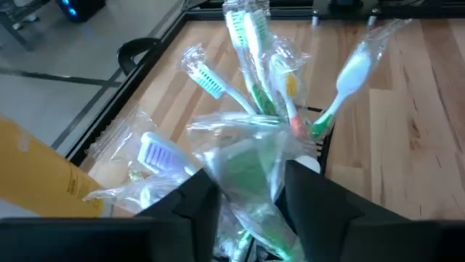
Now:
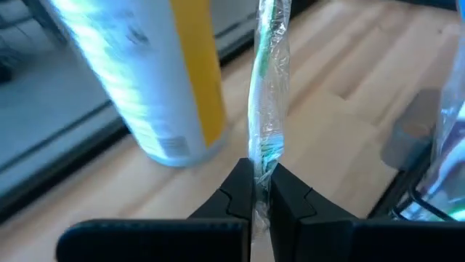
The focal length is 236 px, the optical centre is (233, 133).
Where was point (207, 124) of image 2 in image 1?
hidden
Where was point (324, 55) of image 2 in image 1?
[187, 99]
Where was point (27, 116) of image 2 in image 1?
out of view
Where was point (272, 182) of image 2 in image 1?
on the gripper
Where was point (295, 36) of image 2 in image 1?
[161, 86]
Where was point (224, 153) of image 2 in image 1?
hidden
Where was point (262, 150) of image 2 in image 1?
moved
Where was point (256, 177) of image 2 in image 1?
on the gripper
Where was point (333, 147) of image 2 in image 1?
hidden
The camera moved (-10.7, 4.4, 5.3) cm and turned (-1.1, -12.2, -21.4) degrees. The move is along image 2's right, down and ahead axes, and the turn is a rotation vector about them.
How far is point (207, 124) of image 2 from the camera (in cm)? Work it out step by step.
Same point in image 1: hidden, so can't triangulate
Depth ≈ 23.5 cm
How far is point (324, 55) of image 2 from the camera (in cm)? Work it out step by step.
Same point in image 1: (187, 99)
Lens distortion: small
Without the rotation = (187, 99) rotated by (1.1, 12.2, 21.4) degrees = (253, 90)
Parallax in x = 253 − 324 = -71 px
Pixels from centre = 253 − 233 = 20 px
Depth = (focal length × move right − pixels from centre × move ahead) / parallax = (236 × (-10.7) − 20 × 5.3) / (-71) = (-2525.2 − 106) / (-71) = -2631.2 / (-71) = 37.1 cm
